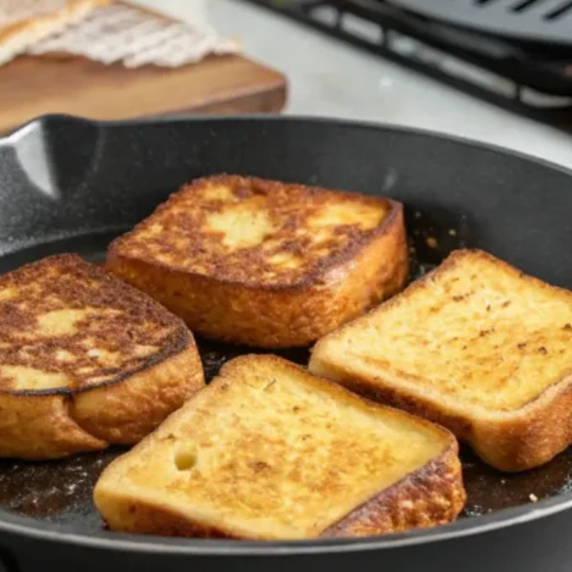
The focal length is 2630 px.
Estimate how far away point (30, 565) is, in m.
0.667
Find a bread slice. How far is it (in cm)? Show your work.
Pixel: (281, 464)
Edge pixels: (107, 467), (456, 461)
Span in the image = sqrt((456 - 107)^2 + (467 - 461)^2) = 349 px
True span: about 9.6 cm
Depth = focal length * true span / span in the image = 2630 * 9.6 / 349 = 72.3 cm
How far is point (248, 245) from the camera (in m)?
0.865
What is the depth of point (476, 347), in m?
0.802
